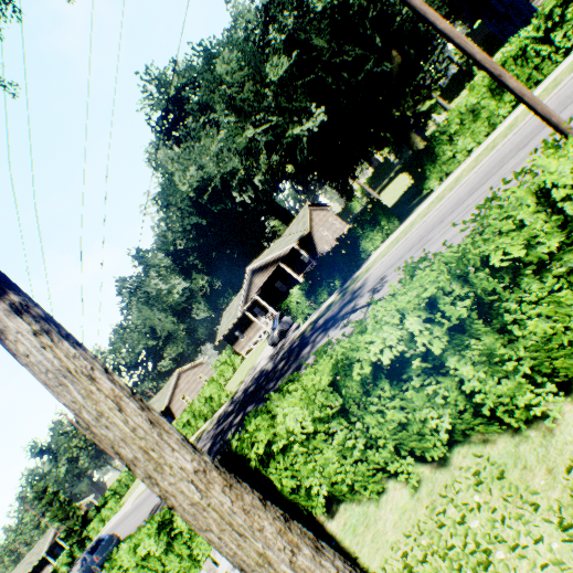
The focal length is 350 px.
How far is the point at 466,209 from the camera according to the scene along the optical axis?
486 inches

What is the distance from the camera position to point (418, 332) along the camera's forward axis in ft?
14.2

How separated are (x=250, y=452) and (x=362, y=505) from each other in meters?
1.98

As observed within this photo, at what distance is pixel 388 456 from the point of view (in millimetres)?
4779

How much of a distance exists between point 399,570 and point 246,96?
1639 cm

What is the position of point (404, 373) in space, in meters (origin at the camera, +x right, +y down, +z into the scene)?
(1.44, 1.08, 4.41)

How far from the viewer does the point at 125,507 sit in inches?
1683

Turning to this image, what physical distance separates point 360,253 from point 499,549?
19.0 meters

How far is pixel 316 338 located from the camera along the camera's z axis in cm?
1814

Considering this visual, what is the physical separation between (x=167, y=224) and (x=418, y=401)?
6064cm

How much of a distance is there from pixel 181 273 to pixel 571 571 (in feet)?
201

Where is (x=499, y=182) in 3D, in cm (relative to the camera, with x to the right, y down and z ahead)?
(663, -324, 1141)

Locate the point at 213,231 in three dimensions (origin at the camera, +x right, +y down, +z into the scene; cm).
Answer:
(-1190, -887, 5653)

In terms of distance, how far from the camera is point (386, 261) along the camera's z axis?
1716 centimetres

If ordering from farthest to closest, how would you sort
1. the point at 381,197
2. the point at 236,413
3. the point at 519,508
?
the point at 381,197, the point at 236,413, the point at 519,508

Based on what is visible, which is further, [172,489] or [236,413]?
[236,413]

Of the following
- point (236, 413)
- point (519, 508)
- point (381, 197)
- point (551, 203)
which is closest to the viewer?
point (551, 203)

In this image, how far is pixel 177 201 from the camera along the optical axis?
54879mm

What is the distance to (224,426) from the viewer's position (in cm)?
2265

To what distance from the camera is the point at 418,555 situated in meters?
4.18

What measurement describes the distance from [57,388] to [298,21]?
1747 centimetres

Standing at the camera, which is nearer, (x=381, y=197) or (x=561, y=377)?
(x=561, y=377)

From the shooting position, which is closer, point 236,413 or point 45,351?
point 45,351
